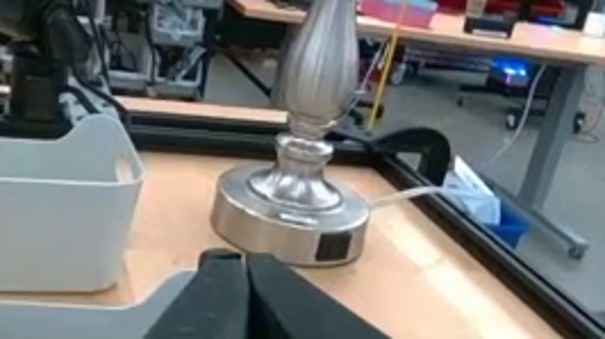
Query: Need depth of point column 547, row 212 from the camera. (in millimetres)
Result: 3296 millimetres
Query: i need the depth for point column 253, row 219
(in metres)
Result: 0.56 metres
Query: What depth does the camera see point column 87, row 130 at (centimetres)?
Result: 53 centimetres
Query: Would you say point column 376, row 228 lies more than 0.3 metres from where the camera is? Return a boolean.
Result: True
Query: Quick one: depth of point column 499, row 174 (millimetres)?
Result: 3323 millimetres
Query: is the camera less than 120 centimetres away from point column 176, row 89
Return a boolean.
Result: False
